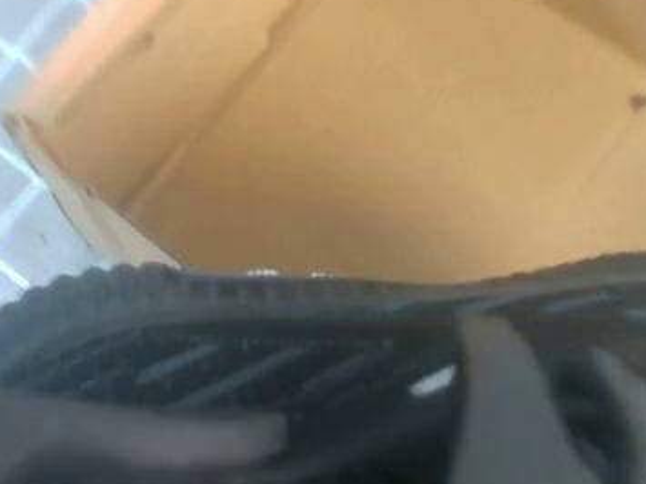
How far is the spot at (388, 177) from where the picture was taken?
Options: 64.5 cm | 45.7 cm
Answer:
45.7 cm
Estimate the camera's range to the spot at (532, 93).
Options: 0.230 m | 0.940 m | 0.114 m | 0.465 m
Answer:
0.465 m
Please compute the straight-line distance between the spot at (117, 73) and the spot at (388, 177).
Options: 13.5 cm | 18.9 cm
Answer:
13.5 cm
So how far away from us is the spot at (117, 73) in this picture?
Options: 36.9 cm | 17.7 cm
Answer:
36.9 cm
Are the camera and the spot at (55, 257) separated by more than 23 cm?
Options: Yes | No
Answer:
Yes
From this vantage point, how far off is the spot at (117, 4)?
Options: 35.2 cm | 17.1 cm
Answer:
35.2 cm
